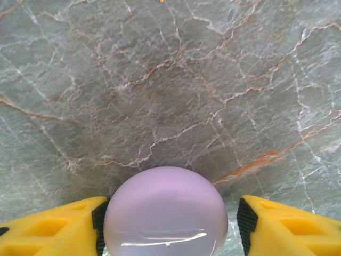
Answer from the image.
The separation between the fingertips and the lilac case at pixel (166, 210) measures 2.2 centimetres.
